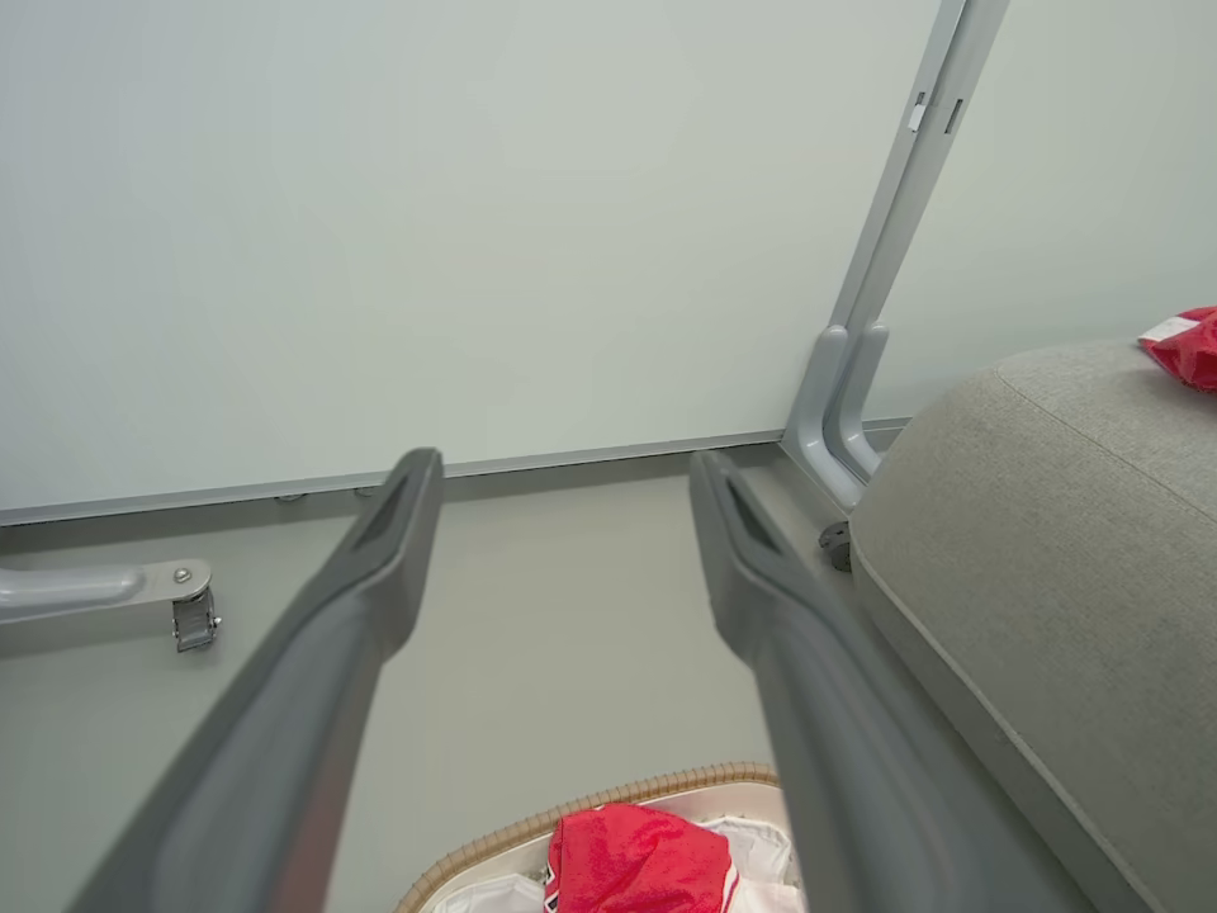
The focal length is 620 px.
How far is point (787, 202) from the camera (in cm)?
67.4
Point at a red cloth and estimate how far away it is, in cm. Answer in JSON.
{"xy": [634, 860], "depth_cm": 37.0}
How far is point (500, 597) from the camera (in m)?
0.725
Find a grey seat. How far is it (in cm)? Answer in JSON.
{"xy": [1108, 537], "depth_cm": 41.3}
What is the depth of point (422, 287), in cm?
62.9
